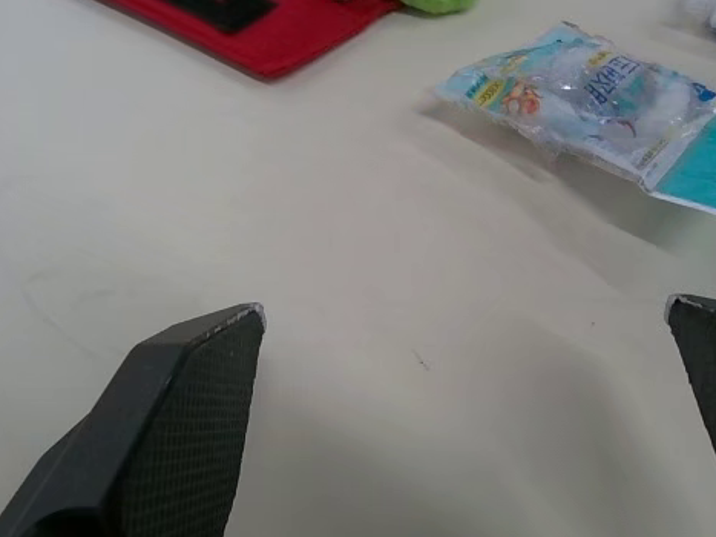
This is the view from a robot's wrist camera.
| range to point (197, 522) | 7.4 centimeters |
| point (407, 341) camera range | 12.5 centimeters |
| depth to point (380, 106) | 17.9 centimeters |
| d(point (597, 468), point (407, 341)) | 4.4 centimeters |
